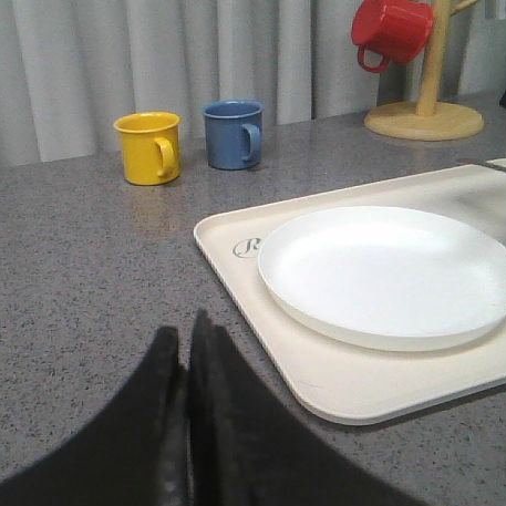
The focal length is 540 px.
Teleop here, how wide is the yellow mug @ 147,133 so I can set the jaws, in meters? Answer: It measures about 0.066 m.
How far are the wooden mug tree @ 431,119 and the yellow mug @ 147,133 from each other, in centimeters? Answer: My estimate is 39.9 cm.
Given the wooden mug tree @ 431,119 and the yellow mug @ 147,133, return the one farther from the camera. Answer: That would be the wooden mug tree.
